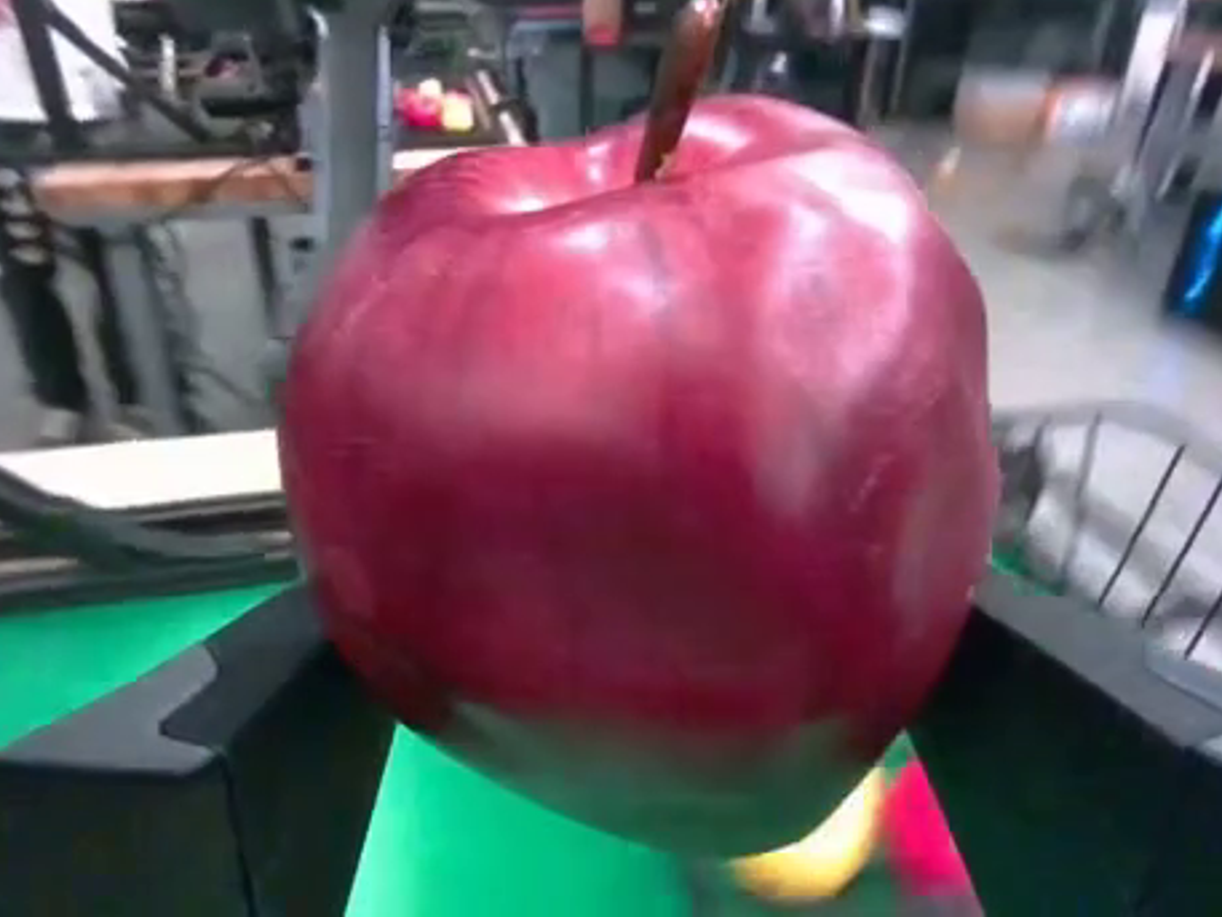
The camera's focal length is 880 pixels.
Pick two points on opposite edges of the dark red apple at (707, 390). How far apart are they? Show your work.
Physical size ≈ 6.6 cm
Edges: (417, 730), (899, 167)
Size in the image = √((899 - 417)² + (730 - 167)²) = 741 px
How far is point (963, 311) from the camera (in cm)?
7.5
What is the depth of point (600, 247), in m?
0.07
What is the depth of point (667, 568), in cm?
6.4
